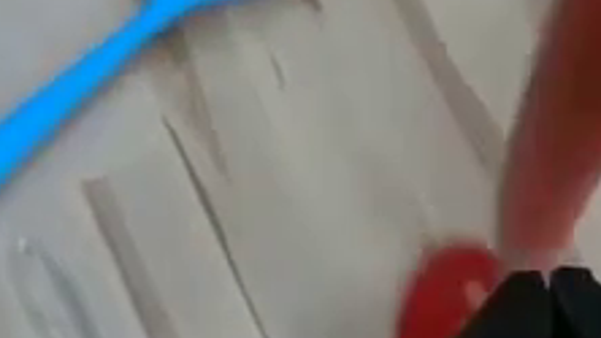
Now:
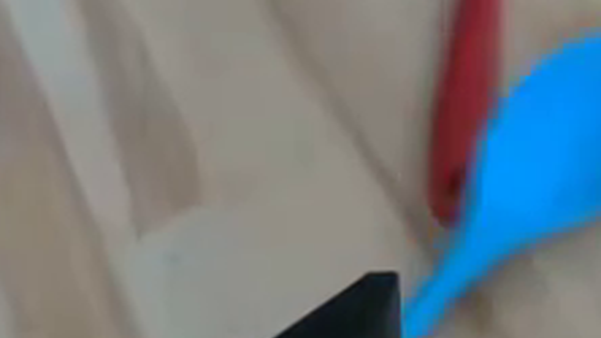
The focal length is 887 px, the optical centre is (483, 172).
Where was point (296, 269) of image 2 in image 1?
[34, 3]
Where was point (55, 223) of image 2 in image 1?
out of view
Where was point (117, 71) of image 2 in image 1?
out of view
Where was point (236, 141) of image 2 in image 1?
out of view
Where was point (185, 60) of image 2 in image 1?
out of view
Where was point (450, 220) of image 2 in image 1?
out of view
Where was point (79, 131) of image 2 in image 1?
out of view
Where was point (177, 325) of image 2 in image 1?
out of view
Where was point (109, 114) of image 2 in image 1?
out of view
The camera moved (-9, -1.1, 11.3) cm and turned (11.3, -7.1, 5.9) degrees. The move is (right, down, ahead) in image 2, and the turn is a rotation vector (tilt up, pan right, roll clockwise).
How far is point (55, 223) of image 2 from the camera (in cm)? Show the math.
Same point in image 1: out of view, so can't triangulate
Estimated depth ≈ 32.5 cm
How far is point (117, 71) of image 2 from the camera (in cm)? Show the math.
Same point in image 1: out of view, so can't triangulate
Estimated depth ≈ 35.1 cm
